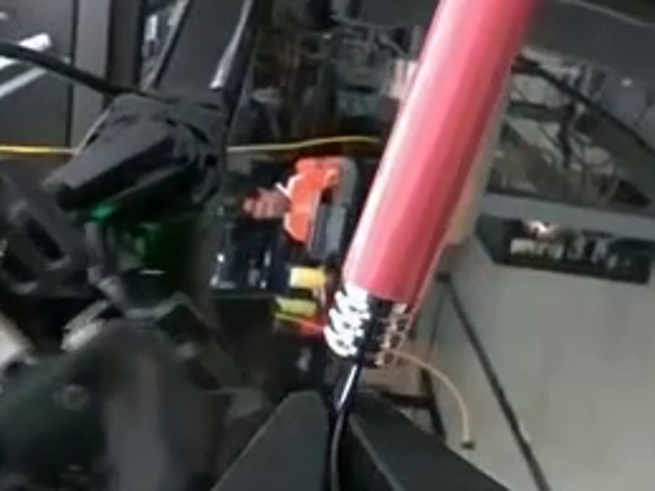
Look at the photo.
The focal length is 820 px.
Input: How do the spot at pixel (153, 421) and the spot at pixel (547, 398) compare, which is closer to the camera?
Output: The spot at pixel (153, 421).
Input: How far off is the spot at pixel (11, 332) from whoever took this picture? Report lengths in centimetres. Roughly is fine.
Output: Roughly 17 cm.
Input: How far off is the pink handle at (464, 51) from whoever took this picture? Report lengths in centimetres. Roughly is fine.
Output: Roughly 9 cm.
